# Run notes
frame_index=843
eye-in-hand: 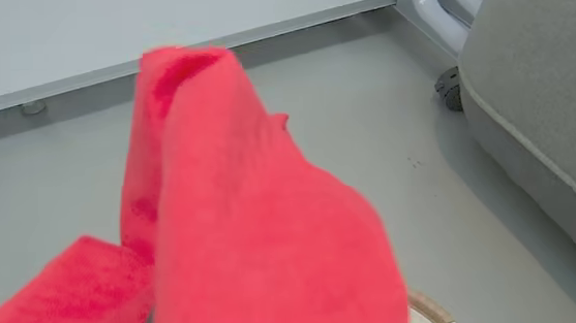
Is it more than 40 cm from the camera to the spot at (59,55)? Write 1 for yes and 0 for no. 1
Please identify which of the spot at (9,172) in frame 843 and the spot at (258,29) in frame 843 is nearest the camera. The spot at (9,172) in frame 843
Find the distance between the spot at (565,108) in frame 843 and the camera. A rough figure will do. 49 cm
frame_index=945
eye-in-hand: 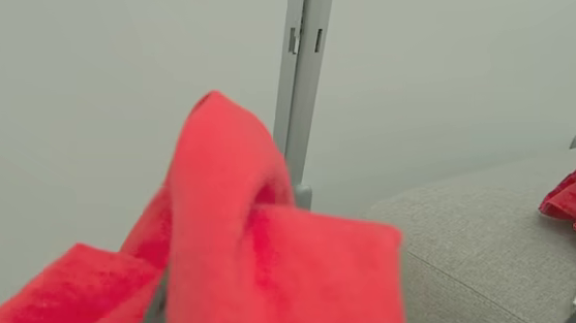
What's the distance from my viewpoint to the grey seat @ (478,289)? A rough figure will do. 49 cm
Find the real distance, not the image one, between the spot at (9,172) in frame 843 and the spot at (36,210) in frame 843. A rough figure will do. 8 cm
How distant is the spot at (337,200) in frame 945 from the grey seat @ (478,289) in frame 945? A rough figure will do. 48 cm
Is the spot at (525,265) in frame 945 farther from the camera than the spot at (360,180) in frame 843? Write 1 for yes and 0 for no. 0
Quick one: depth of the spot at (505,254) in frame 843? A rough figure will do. 59 cm
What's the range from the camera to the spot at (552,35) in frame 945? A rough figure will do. 117 cm
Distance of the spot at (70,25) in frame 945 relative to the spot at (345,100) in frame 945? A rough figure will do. 47 cm
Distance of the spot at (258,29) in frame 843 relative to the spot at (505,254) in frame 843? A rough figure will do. 42 cm
